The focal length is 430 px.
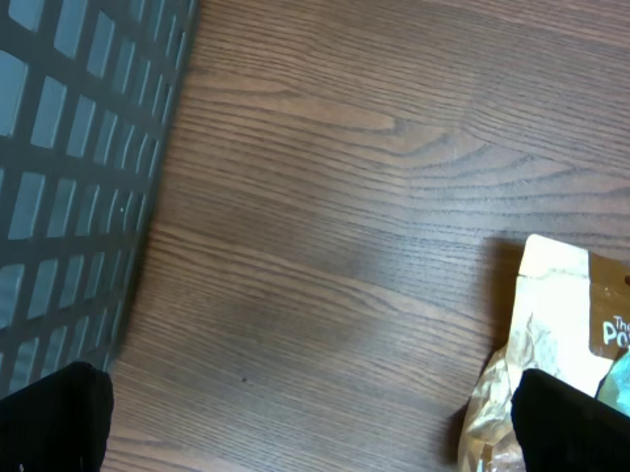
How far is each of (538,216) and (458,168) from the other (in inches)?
2.63

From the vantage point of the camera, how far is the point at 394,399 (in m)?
0.314

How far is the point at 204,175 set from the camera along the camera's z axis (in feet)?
1.046

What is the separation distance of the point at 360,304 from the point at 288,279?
2.22 inches

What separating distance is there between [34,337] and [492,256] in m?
0.283

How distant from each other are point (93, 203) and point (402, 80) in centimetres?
22.3

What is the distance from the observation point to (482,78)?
1.010ft

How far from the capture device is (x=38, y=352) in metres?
0.193

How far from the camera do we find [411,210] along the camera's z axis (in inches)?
12.27

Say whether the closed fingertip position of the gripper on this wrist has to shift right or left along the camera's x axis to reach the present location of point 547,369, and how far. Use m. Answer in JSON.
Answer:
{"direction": "right", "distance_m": 0.145}

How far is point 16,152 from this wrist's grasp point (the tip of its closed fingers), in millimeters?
133

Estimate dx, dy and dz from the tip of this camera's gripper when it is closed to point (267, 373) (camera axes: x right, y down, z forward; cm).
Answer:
(-3.3, 6.9, 22.4)

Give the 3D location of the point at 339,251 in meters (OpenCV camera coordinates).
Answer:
(0.018, 0.011, 0.315)

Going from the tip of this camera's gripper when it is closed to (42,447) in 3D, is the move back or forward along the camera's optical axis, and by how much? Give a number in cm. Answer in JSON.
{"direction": "back", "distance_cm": 1.9}

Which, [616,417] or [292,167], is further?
[292,167]

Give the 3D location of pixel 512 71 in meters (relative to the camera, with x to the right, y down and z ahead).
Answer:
(0.142, -0.118, 0.307)

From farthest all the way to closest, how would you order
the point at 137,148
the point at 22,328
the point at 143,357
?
1. the point at 143,357
2. the point at 137,148
3. the point at 22,328

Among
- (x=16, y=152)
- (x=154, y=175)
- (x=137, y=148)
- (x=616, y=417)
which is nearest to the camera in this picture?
(x=616, y=417)

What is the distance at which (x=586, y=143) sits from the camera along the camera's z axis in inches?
12.00

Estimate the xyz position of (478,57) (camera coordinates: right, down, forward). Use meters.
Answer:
(0.118, -0.129, 0.308)

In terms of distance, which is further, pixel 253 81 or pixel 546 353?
pixel 253 81

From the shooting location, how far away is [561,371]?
0.257 m

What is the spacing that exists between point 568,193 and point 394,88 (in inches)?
5.74

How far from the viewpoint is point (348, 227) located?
314 millimetres

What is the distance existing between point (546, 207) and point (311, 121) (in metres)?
0.180

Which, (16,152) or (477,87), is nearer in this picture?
(16,152)

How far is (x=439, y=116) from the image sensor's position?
0.310 m
